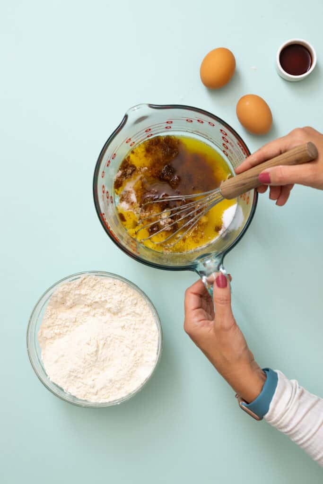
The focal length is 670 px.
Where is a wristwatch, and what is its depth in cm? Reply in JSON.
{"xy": [261, 398], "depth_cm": 78.4}
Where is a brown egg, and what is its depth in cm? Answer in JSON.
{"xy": [217, 67], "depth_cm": 86.0}
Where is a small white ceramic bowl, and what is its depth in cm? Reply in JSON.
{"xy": [290, 75], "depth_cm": 87.8}
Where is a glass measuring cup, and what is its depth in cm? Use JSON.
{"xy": [164, 125], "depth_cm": 86.3}
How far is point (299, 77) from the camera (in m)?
0.880
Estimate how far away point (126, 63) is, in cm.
90.3
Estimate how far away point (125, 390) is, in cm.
86.8
